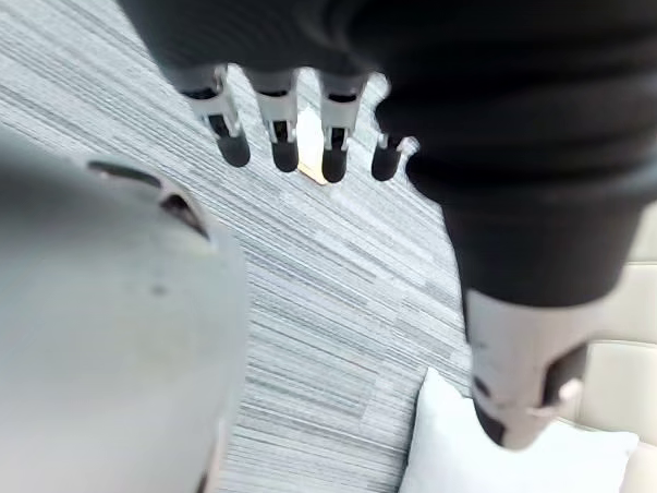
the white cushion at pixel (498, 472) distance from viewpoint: 22.1 in
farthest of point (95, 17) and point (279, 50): Point (95, 17)
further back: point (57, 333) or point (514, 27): Point (57, 333)
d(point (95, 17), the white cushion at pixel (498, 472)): 37.6 in
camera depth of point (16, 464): 4.6 in
